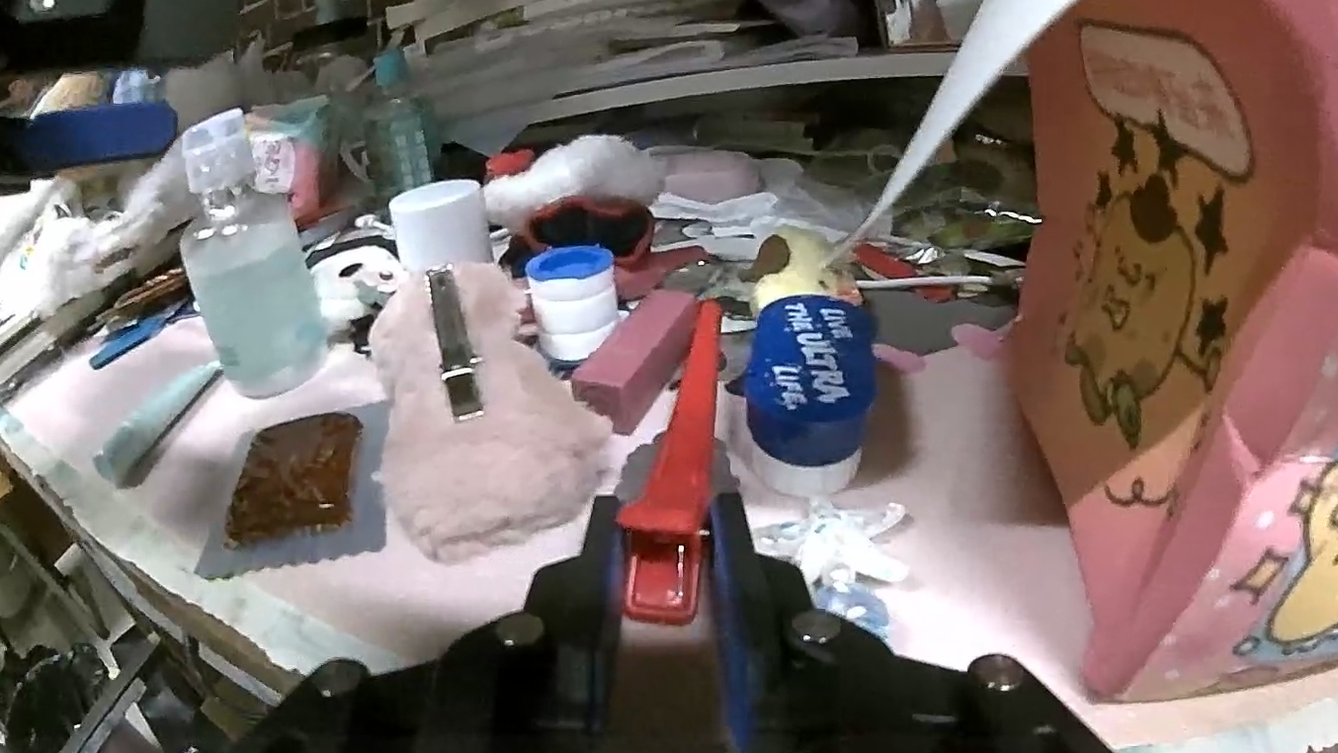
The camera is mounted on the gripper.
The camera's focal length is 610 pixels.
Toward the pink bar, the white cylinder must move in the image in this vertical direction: down.
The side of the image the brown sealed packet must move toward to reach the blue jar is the right.
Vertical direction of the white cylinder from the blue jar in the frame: up
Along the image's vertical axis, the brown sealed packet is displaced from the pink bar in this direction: down.
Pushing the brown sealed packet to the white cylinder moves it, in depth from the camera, farther
